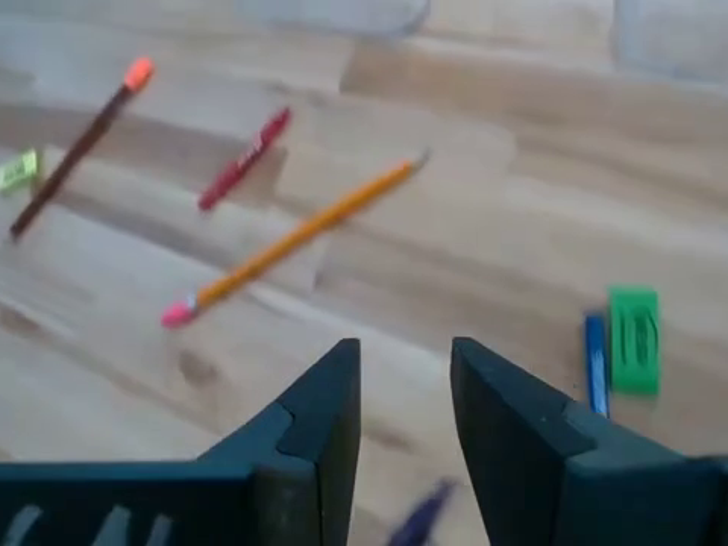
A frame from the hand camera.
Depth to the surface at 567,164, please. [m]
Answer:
It's about 0.258 metres away.
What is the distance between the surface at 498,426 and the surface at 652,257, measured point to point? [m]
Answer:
approx 0.199 metres
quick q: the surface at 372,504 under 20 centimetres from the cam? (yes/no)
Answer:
no
